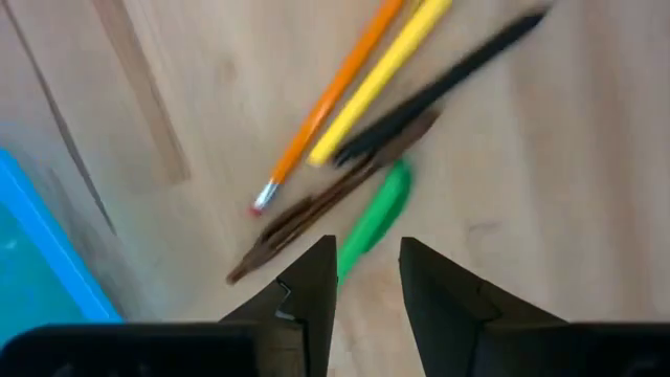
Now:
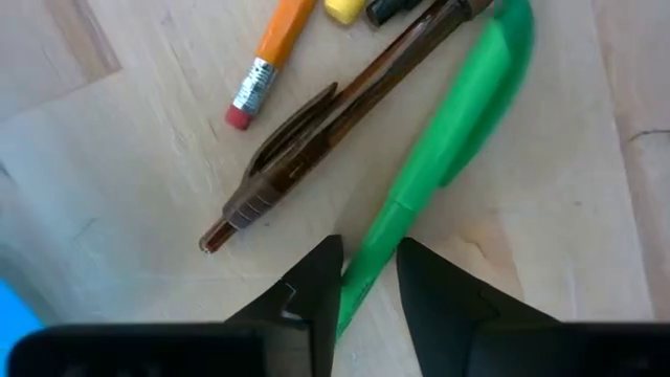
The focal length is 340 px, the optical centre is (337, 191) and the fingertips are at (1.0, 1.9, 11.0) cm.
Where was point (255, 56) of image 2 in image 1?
[270, 180]
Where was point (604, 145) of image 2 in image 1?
[456, 233]
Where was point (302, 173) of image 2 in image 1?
[288, 242]
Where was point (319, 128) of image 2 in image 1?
[299, 219]
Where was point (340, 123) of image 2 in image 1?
[310, 216]
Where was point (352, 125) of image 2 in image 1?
[317, 218]
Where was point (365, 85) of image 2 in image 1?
[327, 197]
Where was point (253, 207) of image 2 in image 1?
[260, 260]
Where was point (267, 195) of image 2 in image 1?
[269, 254]
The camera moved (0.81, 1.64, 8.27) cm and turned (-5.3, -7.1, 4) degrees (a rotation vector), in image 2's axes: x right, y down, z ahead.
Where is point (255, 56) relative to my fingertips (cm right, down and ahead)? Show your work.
Same point in image 1: (270, 180)
Lens distortion: small
Without the rotation = (270, 180) rotated by (5.3, 7.1, -4) degrees = (311, 152)
Parallax in y = 152 - 56 = 96 px
Pixels from centre = 152 - 191 = -39 px
Depth = (focal length * move down - pixels from centre * move ahead) / parallax = (340 * 1.64 - (-39) * 8.27) / 96 = (557.6 - (-322.53)) / 96 = 880.13 / 96 = 9.2 cm
Right of the camera = (x - centre x) * depth / focal length = (255 - 337) * 9.2 / 340 = -2.2 cm
Down from the camera = (y - centre y) * depth / focal length = (56 - 191) * 9.2 / 340 = -3.7 cm
Offset = (right, down, depth) - fingertips = (-2.2, -3.7, 9.2) - (1.0, 1.9, 11.0) = (-3.2, -5.6, -1.8) cm
Between the fingers? no
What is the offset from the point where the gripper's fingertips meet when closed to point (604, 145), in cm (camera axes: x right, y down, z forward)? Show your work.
Same point in image 1: (456, 233)
Lens distortion: small
Without the rotation = (456, 233) rotated by (5.3, 7.1, -4) degrees = (506, 192)
Parallax in x = 506 - 604 = -98 px
Pixels from centre = 506 - 337 = 169 px
Depth = (focal length * move right - pixels from centre * move ahead) / parallax = (340 * 0.81 - 169 * 8.27) / (-98) = (275.4 - 1397.63) / (-98) = -1122.23 / (-98) = 11.5 cm
Right of the camera ~ 9.2 cm
Down from the camera ~ -1.6 cm
Offset = (right, down, depth) - fingertips = (9.2, -1.6, 11.5) - (1.0, 1.9, 11.0) = (8.2, -3.5, 0.5) cm
Between the fingers? no
